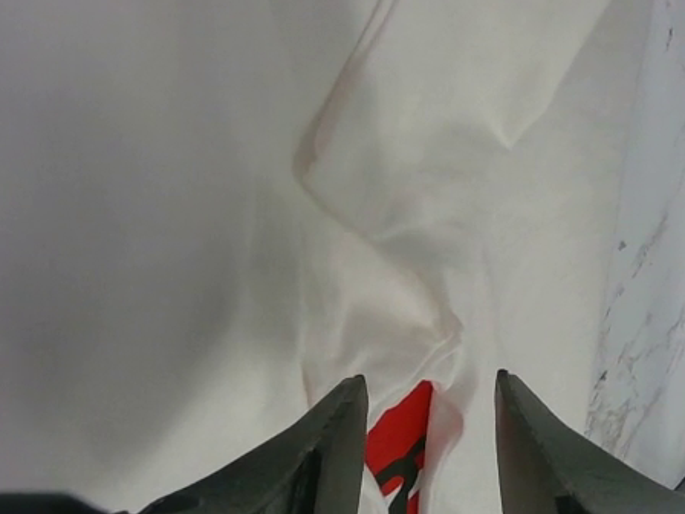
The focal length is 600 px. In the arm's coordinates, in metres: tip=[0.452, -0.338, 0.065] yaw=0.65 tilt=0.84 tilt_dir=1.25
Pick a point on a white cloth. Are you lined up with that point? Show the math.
White cloth: at (249, 172)
Spot straight below the gripper: (316, 319)
Offset right in the picture ~ -0.016 m
Offset up in the picture ~ 0.048 m
Picture right, in the arm's axes = (cos(yaw), sin(yaw)) = (cos(0.65), sin(0.65)) = (0.796, 0.605)
Picture up, in the arm's axes = (-sin(yaw), cos(yaw)) = (-0.605, 0.796)
Move = offset right * picture right + offset up * picture up = -0.016 * (0.796, 0.605) + 0.048 * (-0.605, 0.796) = (-0.042, 0.029) m
New position = tip + move = (0.452, -0.338) + (-0.042, 0.029) = (0.410, -0.309) m
Length of the move = sqrt((-0.042)**2 + 0.029**2) = 0.051 m
Lined up (within 0.02 m)? 0.051 >= 0.02, so no
